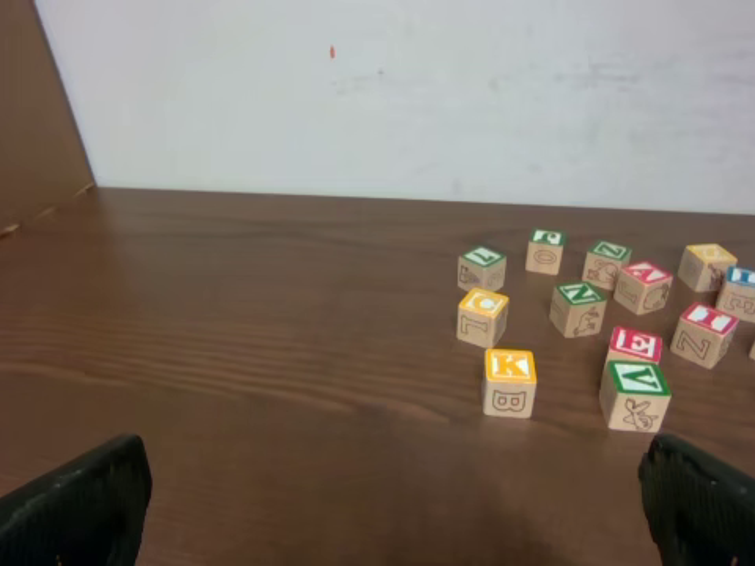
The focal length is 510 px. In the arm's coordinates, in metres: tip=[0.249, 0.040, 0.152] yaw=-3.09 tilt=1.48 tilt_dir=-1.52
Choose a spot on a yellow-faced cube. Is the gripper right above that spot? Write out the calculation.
Yellow-faced cube: at (510, 370)
Where the gripper would land: below the picture
Offset right in the picture ≈ 0.072 m
Offset up in the picture ≈ 0.176 m
Picture right, in the arm's axes = (cos(yaw), sin(yaw)) = (cos(-3.09), sin(-3.09)) = (-0.999, -0.052)
Picture up, in the arm's axes = (-sin(yaw), cos(yaw)) = (0.052, -0.999)
Move = offset right · picture right + offset up · picture up = 0.072 · (-0.999, -0.052) + 0.176 · (0.052, -0.999) = (-0.063, -0.180) m
New position = tip + move = (0.249, 0.040) + (-0.063, -0.180) = (0.186, -0.140) m
Length of the move = √((-0.063)² + (-0.180)²) = 0.191 m
Lined up (within 0.02 m)? 0.191 ≥ 0.02, so no
